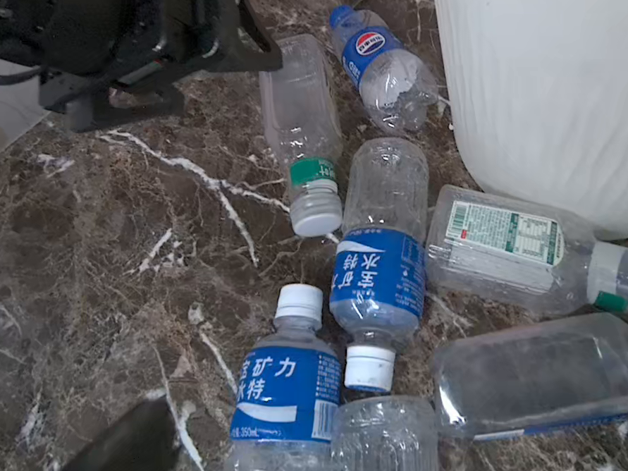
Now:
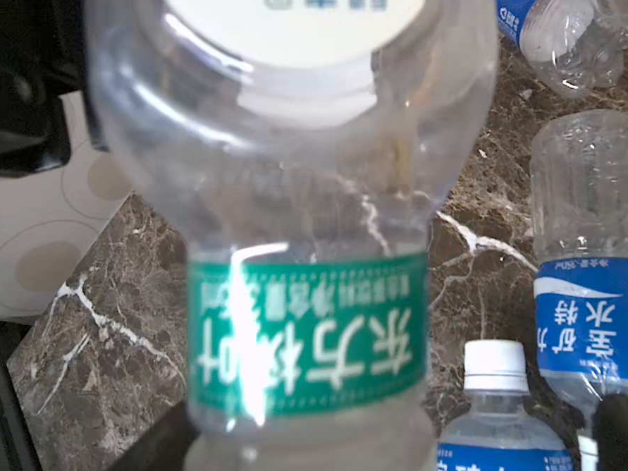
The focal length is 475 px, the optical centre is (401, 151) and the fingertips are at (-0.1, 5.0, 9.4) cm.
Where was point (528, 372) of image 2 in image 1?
[323, 310]
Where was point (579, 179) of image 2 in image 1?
[375, 179]
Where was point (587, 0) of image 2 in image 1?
[404, 69]
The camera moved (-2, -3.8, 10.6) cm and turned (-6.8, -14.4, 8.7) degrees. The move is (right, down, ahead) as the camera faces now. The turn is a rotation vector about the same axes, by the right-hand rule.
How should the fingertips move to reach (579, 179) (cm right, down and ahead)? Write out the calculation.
Same point in image 1: (375, 179)
Lens distortion: small
Corrected for the turn = (375, 179) rotated by (6.8, 14.4, -8.7) degrees = (496, 117)
Disparity in x = 496 - 579 = -83 px
Pixels from centre = 496 - 401 = 95 px
Depth = (focal length · move right - pixels from centre · move ahead) / disparity = (475 · (-2) - 95 · 10.6) / (-83) = (-950 - 1007) / (-83) = -1957 / (-83) = 23.6 cm
Right of the camera = (x - centre x) · depth / focal length = (579 - 401) · 23.6 / 475 = 8.8 cm
Down from the camera = (y - centre y) · depth / focal length = (179 - 151) · 23.6 / 475 = 1.4 cm
Offset = (right, down, depth) - fingertips = (8.8, 1.4, 23.6) - (-0.1, 5.0, 9.4) = (8.9, -3.6, 14.2) cm
Between the fingers? no
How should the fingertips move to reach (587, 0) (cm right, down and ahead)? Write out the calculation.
Same point in image 1: (404, 69)
Lens distortion: small
Corrected for the turn = (404, 69) rotated by (6.8, 14.4, -8.7) degrees = (510, -3)
Disparity in x = 510 - 587 = -77 px
Pixels from centre = 510 - 401 = 109 px
Depth = (focal length · move right - pixels from centre · move ahead) / disparity = (475 · (-2) - 109 · 10.6) / (-77) = (-950 - 1155.4) / (-77) = -2105.4 / (-77) = 27.3 cm
Right of the camera ≈ 10.7 cm
Down from the camera ≈ -8.2 cm
Offset = (right, down, depth) - fingertips = (10.7, -8.2, 27.3) - (-0.1, 5.0, 9.4) = (10.8, -13.2, 17.9) cm
Between the fingers? no
